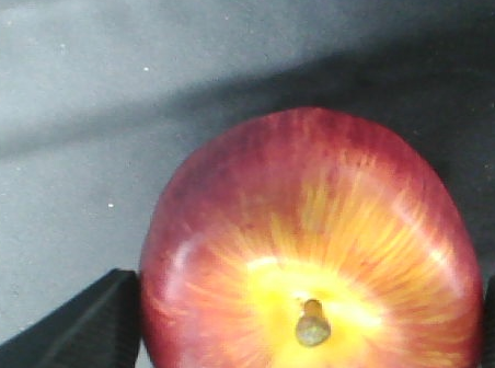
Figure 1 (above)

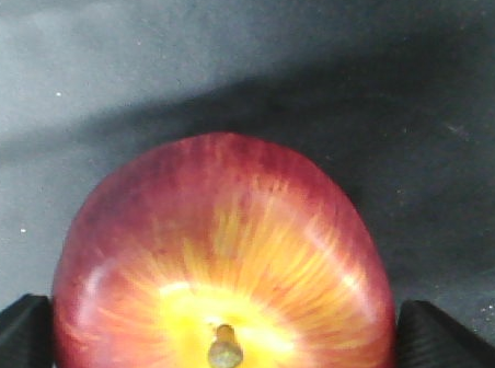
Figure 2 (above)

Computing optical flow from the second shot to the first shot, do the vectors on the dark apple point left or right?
Right

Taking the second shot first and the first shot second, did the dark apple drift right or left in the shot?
Right

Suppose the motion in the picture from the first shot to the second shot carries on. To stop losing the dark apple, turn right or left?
Left

